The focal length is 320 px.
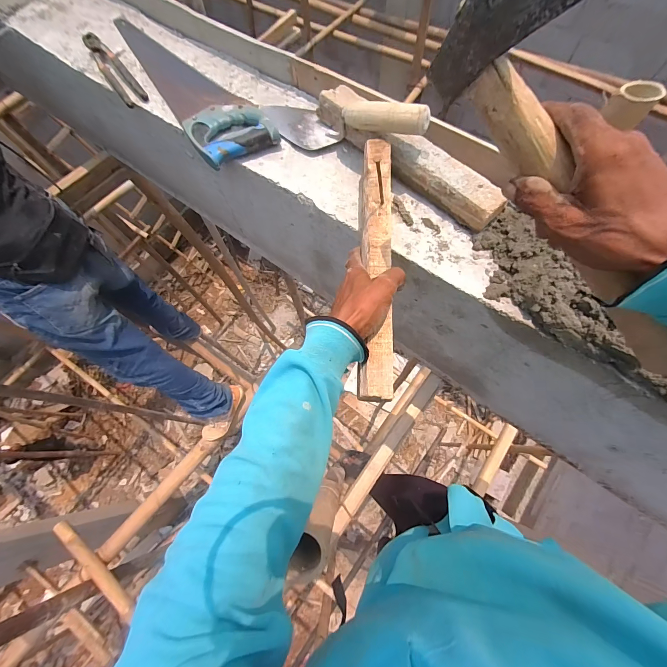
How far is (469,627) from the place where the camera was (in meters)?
0.222

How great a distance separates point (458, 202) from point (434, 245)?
66mm

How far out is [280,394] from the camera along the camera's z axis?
0.305 m

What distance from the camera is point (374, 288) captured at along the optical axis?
1.112ft

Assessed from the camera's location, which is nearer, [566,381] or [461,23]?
[461,23]

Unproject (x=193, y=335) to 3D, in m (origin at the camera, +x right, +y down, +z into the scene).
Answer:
(-0.677, 0.011, 1.552)

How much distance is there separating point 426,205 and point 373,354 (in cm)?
27.1

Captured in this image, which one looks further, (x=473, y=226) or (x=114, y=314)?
(x=114, y=314)

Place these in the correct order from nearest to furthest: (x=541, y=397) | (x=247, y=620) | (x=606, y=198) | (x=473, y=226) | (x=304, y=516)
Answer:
1. (x=606, y=198)
2. (x=247, y=620)
3. (x=304, y=516)
4. (x=473, y=226)
5. (x=541, y=397)

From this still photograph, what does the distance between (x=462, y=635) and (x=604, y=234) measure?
0.283 meters

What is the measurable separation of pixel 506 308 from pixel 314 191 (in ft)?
1.085

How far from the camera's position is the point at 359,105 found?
454 millimetres

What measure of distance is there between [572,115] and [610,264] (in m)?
0.102

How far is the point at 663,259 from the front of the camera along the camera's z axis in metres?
0.197

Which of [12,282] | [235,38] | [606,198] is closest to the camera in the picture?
[606,198]

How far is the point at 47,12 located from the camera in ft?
2.236

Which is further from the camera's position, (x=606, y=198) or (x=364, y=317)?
(x=364, y=317)

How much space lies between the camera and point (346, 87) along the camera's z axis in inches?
19.92

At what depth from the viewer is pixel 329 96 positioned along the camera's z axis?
0.501 meters

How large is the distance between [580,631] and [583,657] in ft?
0.082

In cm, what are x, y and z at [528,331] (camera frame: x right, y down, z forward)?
(25.5, -0.3, 42.1)

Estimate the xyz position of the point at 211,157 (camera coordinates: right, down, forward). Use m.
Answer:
(-0.188, -0.273, 0.497)

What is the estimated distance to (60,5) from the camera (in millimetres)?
689
